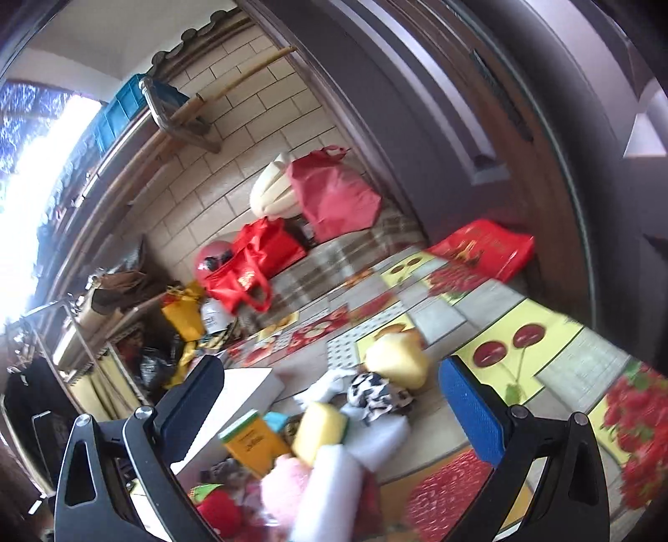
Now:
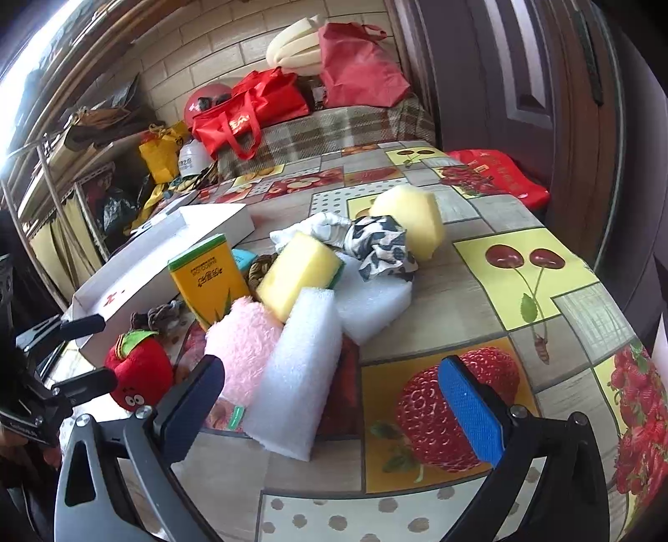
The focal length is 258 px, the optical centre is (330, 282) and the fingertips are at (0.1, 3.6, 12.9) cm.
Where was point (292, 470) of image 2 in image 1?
out of view
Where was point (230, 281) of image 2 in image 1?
[270, 443]
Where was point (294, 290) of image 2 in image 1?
[316, 447]
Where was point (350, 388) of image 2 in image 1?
[372, 503]
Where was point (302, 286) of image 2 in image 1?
[321, 445]
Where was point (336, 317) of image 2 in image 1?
[349, 460]
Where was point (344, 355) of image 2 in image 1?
[366, 479]
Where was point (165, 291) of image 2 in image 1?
[220, 452]
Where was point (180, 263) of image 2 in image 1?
[228, 437]
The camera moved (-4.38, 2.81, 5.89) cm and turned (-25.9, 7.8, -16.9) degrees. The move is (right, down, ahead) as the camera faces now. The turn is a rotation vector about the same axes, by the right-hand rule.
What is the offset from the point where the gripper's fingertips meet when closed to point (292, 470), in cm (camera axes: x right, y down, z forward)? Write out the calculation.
Same point in image 1: out of view, so can't triangulate
Depth by eye ≈ 11.2 cm
Right of the camera ≈ -2.1 cm
Down from the camera ≈ 10.3 cm
Offset = (right, down, depth) − fingertips = (-2.1, 10.3, 11.2) − (0.1, 3.6, 12.9) = (-2.2, 6.7, -1.7) cm
Between the fingers? no
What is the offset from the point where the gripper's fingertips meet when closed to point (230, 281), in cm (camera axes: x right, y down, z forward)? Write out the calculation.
Same point in image 1: (270, 443)
Lens distortion: too large to triangulate
Depth by eye ≈ 19.5 cm
Right of the camera ≈ -8.0 cm
Down from the camera ≈ -0.1 cm
Offset = (right, down, depth) − fingertips = (-8.0, -0.1, 19.5) − (0.1, 3.6, 12.9) = (-8.1, -3.7, 6.6) cm
Between the fingers? no
